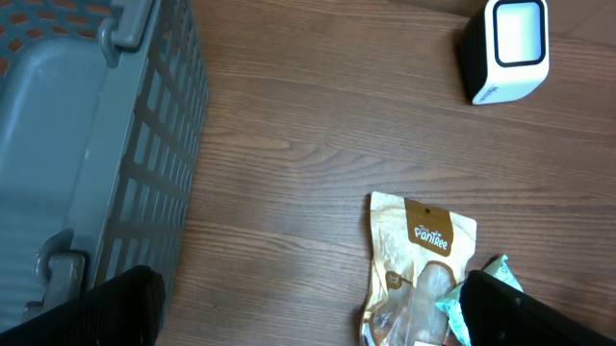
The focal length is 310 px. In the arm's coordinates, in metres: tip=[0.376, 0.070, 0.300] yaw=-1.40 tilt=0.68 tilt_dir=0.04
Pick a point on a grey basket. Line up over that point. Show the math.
Grey basket: at (110, 195)
Going straight down, the gripper lands at: (283, 254)
Gap right in the image ≈ -0.083 m
Gap up in the image ≈ 0.033 m
Image right, in the arm's axes = (cos(yaw), sin(yaw)) = (cos(-1.40), sin(-1.40)) = (0.170, -0.985)
Image up, in the arm's axes = (-sin(yaw), cos(yaw)) = (0.985, 0.170)
Move = gap right · image right + gap up · image up = -0.083 · (0.170, -0.985) + 0.033 · (0.985, 0.170) = (0.018, 0.087) m
Target = tip + move = (0.376, 0.070) + (0.018, 0.087) = (0.394, 0.157) m
Distance to move = √(0.018² + 0.087²) = 0.089 m
Lined up before moving (within 0.02 m)? 0.089 ≥ 0.02, so no
